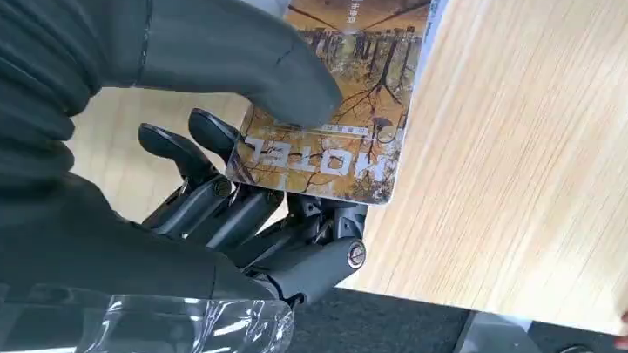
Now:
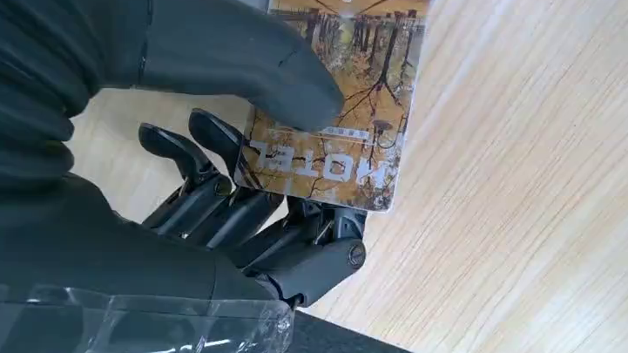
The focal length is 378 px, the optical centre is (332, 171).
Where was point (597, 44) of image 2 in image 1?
[552, 27]
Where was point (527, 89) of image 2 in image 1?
[509, 70]
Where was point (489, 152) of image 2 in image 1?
[490, 125]
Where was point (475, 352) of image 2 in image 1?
[506, 296]
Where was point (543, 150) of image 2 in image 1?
[528, 116]
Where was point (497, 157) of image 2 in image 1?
[497, 128]
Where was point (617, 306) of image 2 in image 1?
[603, 230]
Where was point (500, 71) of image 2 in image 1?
[488, 60]
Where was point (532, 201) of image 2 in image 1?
[528, 159]
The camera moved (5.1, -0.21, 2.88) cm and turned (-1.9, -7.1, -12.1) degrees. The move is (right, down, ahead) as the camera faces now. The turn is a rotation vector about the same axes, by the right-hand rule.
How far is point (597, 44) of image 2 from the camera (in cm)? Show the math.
Same point in image 1: (552, 27)
Lens distortion: small
Corrected for the turn = (552, 27) rotated by (1.9, 7.1, 12.1) degrees = (653, 59)
Disparity in x = 653 - 597 = 56 px
Pixels from centre = 653 - 332 = 321 px
Depth = (focal length * move right - pixels from centre * move ahead) / disparity = (378 * 5.1 - 321 * 2.88) / 56 = (1927.8 - 924.48) / 56 = 1003.32 / 56 = 17.9 cm
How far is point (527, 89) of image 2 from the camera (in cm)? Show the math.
Same point in image 1: (509, 70)
Lens distortion: small
Corrected for the turn = (509, 70) rotated by (1.9, 7.1, 12.1) degrees = (592, 96)
Disparity in x = 592 - 527 = 65 px
Pixels from centre = 592 - 332 = 260 px
Depth = (focal length * move right - pixels from centre * move ahead) / disparity = (378 * 5.1 - 260 * 2.88) / 65 = (1927.8 - 748.8) / 65 = 1179 / 65 = 18.1 cm
